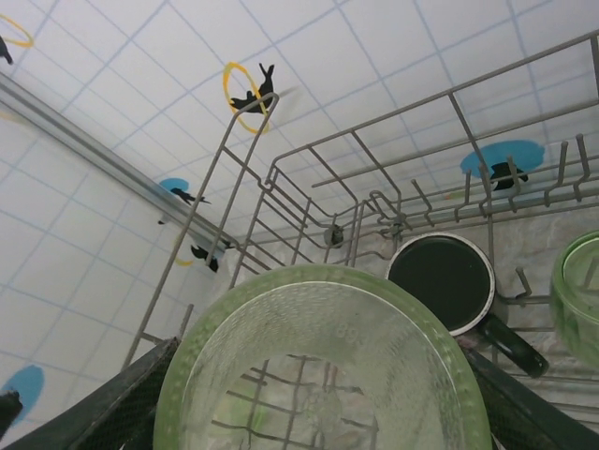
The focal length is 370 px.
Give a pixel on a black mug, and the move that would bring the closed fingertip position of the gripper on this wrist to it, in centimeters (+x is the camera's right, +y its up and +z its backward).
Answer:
[441,281], offset (10.1, -0.7, -17.6)

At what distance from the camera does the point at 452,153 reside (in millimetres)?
435

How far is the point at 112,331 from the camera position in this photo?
0.627m

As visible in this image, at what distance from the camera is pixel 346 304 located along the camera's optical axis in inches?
3.51

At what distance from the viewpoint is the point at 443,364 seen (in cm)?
7.5

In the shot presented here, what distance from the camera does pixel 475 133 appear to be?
40.4 centimetres

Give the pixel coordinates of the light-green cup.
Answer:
(323, 366)

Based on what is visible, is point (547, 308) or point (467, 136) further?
point (467, 136)

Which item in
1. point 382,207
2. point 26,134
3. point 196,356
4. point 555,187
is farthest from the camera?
point 26,134

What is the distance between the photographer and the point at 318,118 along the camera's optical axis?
1.478ft

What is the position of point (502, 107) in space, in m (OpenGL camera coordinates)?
(0.203, 0.120, -0.369)

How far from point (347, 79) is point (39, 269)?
533mm

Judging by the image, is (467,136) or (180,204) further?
(180,204)

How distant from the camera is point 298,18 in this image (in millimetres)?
350

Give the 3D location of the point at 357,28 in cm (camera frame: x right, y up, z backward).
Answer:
(5.1, 18.5, -34.2)

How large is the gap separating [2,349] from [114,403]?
61.4 centimetres

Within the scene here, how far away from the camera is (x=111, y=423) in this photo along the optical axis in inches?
2.43

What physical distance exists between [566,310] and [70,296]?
65.2cm

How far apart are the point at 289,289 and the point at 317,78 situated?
0.364 m
